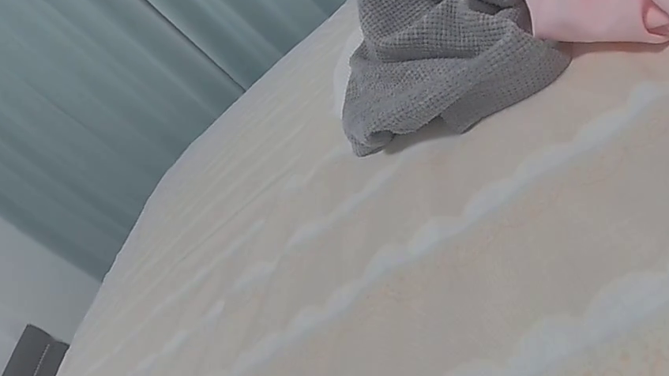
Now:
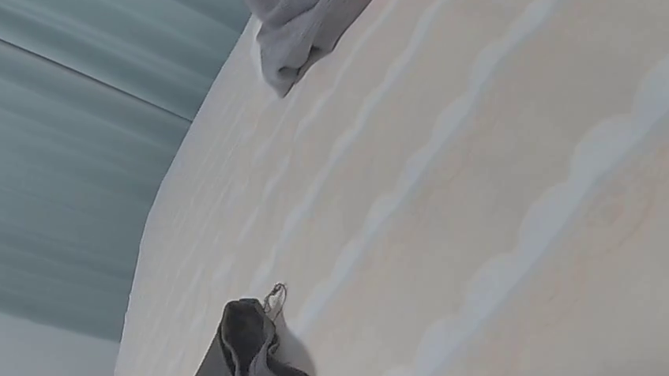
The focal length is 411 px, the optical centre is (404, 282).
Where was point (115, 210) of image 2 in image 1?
[140, 155]
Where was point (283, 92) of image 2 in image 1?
[364, 152]
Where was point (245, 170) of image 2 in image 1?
[277, 239]
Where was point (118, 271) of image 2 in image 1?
[123, 214]
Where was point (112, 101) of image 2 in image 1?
[172, 45]
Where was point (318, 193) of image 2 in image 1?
out of view
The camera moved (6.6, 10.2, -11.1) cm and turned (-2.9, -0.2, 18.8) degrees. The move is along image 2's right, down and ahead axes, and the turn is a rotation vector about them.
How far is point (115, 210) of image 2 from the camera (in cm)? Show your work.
Same point in image 1: (140, 155)
Lens distortion: too large to triangulate
Depth ≈ 165.2 cm
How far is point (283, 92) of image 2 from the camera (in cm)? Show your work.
Same point in image 1: (364, 152)
Lens distortion: too large to triangulate
Depth ≈ 38.1 cm
